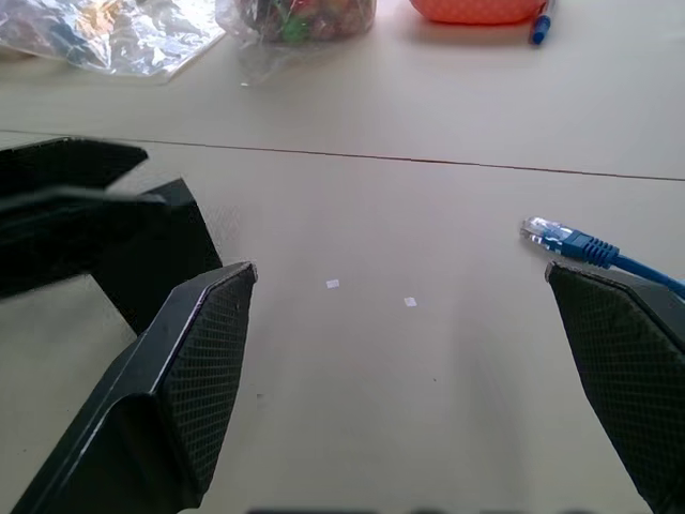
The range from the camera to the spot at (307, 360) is 15 centimetres.
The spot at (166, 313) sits 7 centimetres from the camera.
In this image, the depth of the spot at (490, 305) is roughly 17 centimetres.
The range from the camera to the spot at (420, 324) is 16 centimetres.
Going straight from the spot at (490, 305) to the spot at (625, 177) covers 12 centimetres.
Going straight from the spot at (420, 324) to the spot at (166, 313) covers 11 centimetres.
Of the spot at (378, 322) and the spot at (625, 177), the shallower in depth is the spot at (378, 322).
